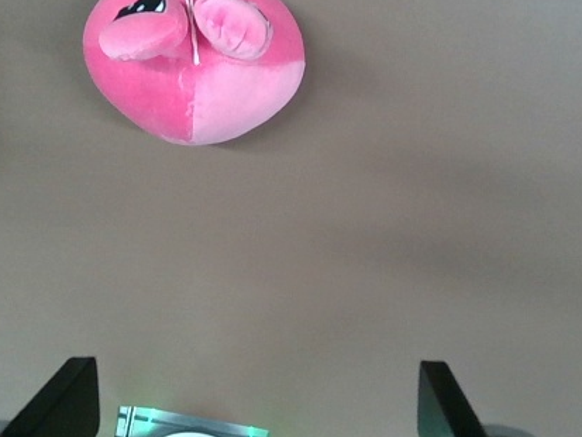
Operator: Which lies at the greater depth: pixel 88,214 or pixel 4,385?
Robot: The more distant is pixel 4,385.
Operator: I want to know how far pixel 42,210 is from the camera. Round it.
Robot: It's 60 centimeters away.
Operator: depth from camera for pixel 254,347
Round it.
Robot: Approximately 68 centimeters.
Operator: What's the distance to pixel 430,285 from the camera position? Round it.
Robot: That's 65 centimeters.
Operator: Depth reading at pixel 423,337? Round it.
Robot: I'd estimate 68 centimeters.
Operator: 100 centimeters — is pixel 309,371 closer than that to the camera? Write 1 for yes and 0 for no.
Robot: 1
Operator: Can you estimate how far pixel 309,371 is from pixel 254,347? Round it.
Robot: Just about 8 centimeters.
